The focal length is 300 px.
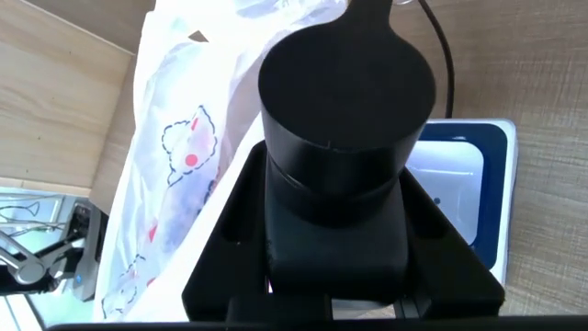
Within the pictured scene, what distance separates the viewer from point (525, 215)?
0.699 ft

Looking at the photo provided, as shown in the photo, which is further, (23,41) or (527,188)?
(23,41)

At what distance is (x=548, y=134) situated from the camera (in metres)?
0.215

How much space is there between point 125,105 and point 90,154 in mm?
146

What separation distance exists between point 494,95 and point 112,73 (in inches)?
27.26

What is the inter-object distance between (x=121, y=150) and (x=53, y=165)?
16.2cm

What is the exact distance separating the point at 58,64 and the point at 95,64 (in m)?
0.062

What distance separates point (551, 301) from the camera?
0.646 ft

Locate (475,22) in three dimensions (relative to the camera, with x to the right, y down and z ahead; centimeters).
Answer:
(15.7, -12.4, 25.8)

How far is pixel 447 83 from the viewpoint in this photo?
26.0 centimetres

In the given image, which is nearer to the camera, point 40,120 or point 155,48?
point 155,48

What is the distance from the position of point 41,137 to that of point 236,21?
0.534 metres

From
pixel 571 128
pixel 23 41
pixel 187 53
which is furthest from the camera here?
pixel 23 41

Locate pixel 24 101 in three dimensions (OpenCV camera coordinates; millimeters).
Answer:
(-493, -116, 538)

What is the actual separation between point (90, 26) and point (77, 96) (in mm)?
139

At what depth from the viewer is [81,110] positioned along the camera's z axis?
0.608 metres

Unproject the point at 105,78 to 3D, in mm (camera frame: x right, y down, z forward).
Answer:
(-401, -183, 626)

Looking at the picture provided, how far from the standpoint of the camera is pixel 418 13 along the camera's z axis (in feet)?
0.946

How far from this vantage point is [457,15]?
0.877ft

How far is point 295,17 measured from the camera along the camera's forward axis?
289mm

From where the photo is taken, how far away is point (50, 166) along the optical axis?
591 millimetres

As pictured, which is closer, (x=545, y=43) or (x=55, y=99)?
(x=545, y=43)

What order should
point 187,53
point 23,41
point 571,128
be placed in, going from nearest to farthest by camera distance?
1. point 571,128
2. point 187,53
3. point 23,41
